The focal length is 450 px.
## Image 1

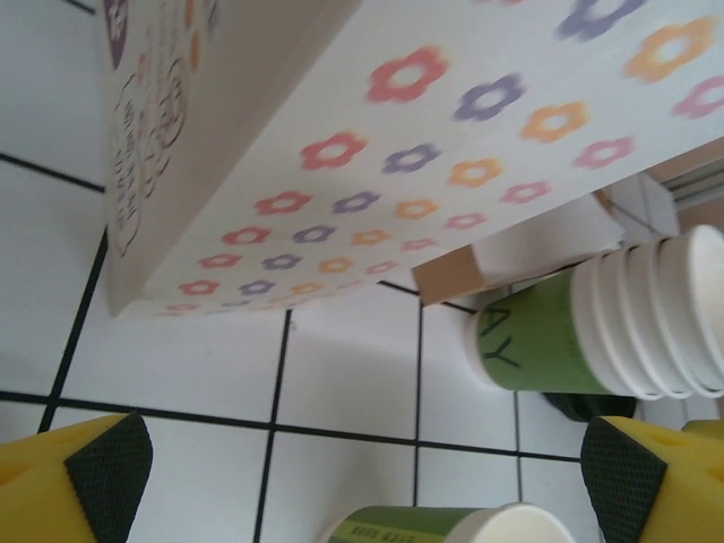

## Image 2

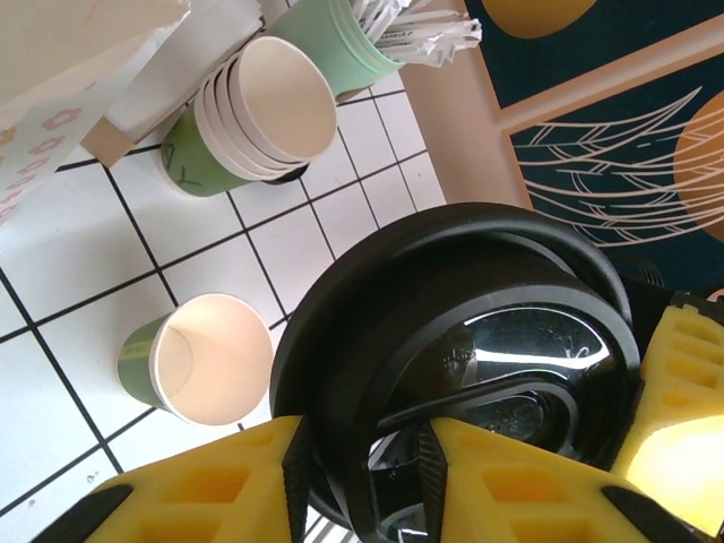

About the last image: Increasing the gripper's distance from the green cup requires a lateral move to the right.
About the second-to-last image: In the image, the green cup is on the right.
